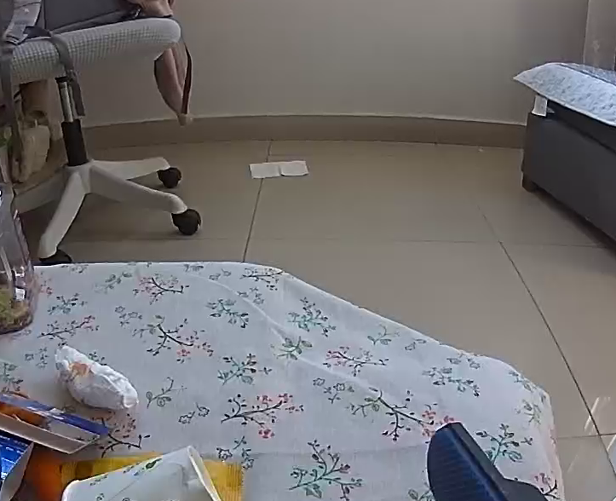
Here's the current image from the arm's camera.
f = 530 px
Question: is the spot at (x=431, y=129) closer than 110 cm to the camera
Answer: no

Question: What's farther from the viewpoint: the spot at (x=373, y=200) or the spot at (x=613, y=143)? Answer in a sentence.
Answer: Between the spot at (x=373, y=200) and the spot at (x=613, y=143), the one lying at greater depth is the spot at (x=373, y=200).

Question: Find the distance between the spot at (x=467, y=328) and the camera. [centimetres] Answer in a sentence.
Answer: The depth of the spot at (x=467, y=328) is 90 cm.

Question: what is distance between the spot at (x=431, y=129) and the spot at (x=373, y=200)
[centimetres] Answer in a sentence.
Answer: Between the spot at (x=431, y=129) and the spot at (x=373, y=200), the distance is 60 cm.

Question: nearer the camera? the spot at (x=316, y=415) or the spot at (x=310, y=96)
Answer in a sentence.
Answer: Of the two, the spot at (x=316, y=415) and the spot at (x=310, y=96), the one nearest the camera is the spot at (x=316, y=415).

